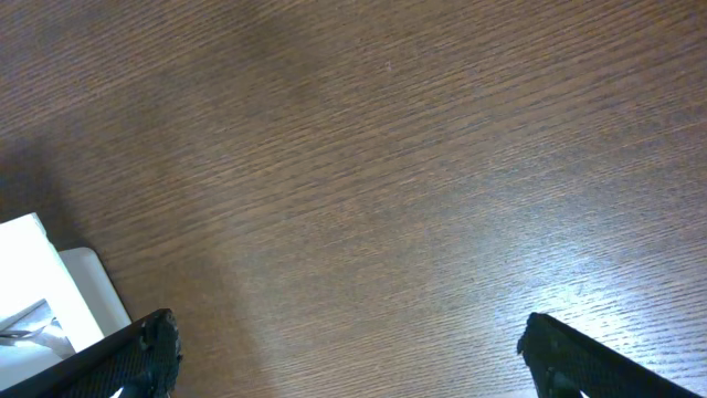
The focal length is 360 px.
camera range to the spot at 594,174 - 0.193 metres
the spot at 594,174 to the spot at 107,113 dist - 0.280 metres
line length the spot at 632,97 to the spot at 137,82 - 0.270 metres
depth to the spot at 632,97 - 0.184 metres
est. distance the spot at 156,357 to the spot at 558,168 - 0.201 metres
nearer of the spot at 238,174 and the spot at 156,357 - the spot at 156,357
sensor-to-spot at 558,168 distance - 0.195 metres
